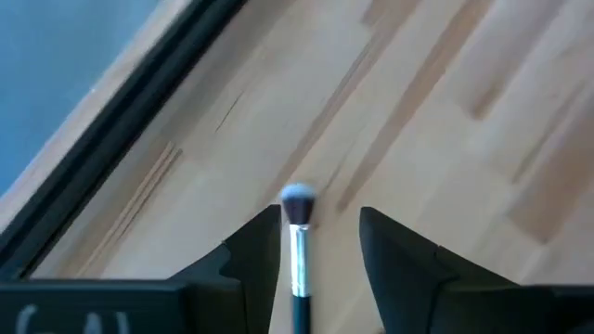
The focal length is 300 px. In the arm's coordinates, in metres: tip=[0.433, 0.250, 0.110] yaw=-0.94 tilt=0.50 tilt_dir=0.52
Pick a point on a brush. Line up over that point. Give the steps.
Brush: at (297, 243)
Spot straight below the gripper: (308, 218)
Offset right in the image ≈ -0.006 m
Offset up in the image ≈ -0.015 m
Image right, in the arm's axes = (cos(yaw), sin(yaw)) = (cos(-0.94), sin(-0.94)) = (0.590, -0.808)
Image up, in the arm's axes = (-sin(yaw), cos(yaw)) = (0.808, 0.590)
Move = offset right × image right + offset up × image up = -0.006 × (0.590, -0.808) + (-0.015) × (0.808, 0.590) = (-0.016, -0.004) m
Target = tip + move = (0.433, 0.250) + (-0.016, -0.004) = (0.417, 0.246) m
Distance to move = √((-0.016)² + (-0.004)²) = 0.016 m
Lined up before moving (within 0.02 m)? 0.016 < 0.02, so yes
